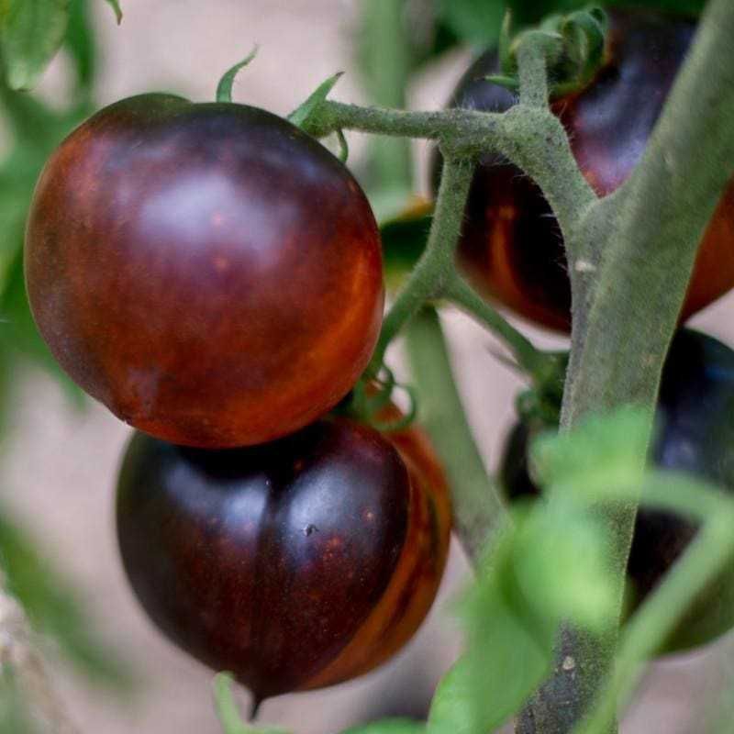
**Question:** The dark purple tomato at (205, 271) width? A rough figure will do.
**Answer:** 5 cm.

